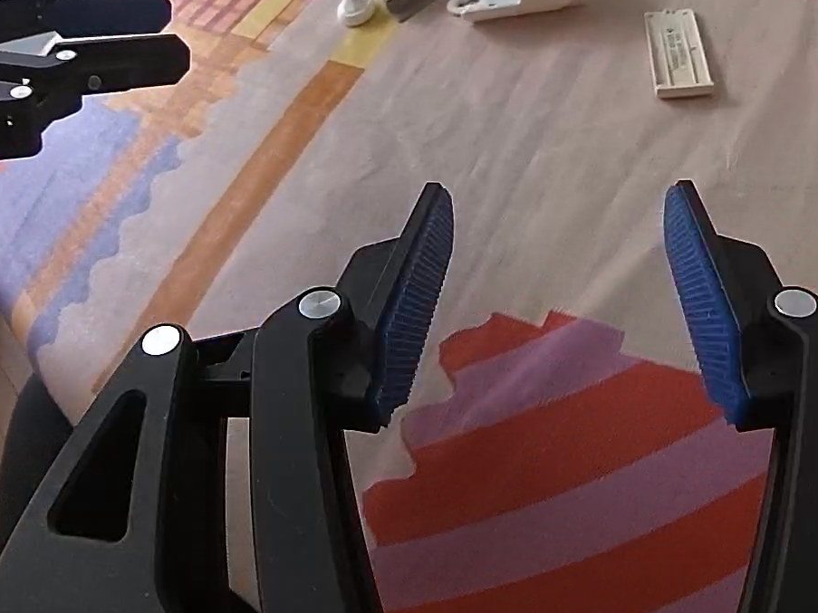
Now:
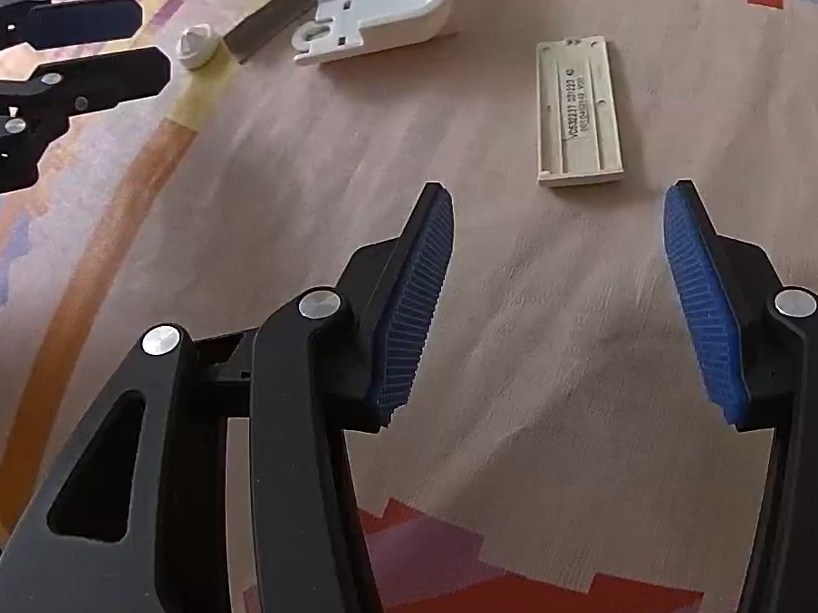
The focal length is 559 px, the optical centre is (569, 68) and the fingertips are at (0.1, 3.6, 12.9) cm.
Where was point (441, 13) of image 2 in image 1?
out of view
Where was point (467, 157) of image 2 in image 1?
[601, 81]
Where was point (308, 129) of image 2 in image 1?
[471, 63]
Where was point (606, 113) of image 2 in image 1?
[698, 54]
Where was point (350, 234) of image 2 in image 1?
[512, 133]
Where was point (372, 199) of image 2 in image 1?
[529, 110]
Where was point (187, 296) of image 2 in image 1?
[366, 182]
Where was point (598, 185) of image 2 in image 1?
[695, 97]
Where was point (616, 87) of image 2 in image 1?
[703, 40]
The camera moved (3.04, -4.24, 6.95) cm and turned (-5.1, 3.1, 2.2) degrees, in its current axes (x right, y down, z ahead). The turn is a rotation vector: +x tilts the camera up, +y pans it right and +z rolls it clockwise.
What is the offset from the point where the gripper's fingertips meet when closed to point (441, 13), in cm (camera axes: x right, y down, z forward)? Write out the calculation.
Match in image 1: out of view, so can't triangulate
Depth ~ 17.8 cm
Right of the camera = (x - centre x) * depth / focal length = (441 - 569) * 17.8 / 559 = -4.1 cm
Down from the camera = (y - centre y) * depth / focal length = (13 - 68) * 17.8 / 559 = -1.8 cm
From the fingertips = (right, down, depth) - fingertips = (-4.1, -1.8, 17.8) - (0.1, 3.6, 12.9) = (-4.2, -5.4, 4.9) cm
Between the fingers? no
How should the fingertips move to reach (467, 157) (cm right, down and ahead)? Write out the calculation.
Match in image 1: (601, 81)
Lens distortion: small
Without the rotation = (601, 81) rotated by (5.1, -3.1, -2.2) degrees = (570, 31)
Shift in y = 31 - 157 = -126 px
Pixels from centre = 31 - 68 = -37 px
Depth = (focal length * move down - pixels from centre * move ahead) / shift = (559 * (-4.24) - (-37) * 6.95) / (-126) = (-2370.16 - (-257.15)) / (-126) = -2113.01 / (-126) = 16.8 cm
Right of the camera = (x - centre x) * depth / focal length = (467 - 569) * 16.8 / 559 = -3.1 cm
Down from the camera = (y - centre y) * depth / focal length = (157 - 68) * 16.8 / 559 = 2.7 cm
From the fingertips = (right, down, depth) - fingertips = (-3.1, 2.7, 16.8) - (0.1, 3.6, 12.9) = (-3.2, -0.9, 3.9) cm
Between the fingers? no
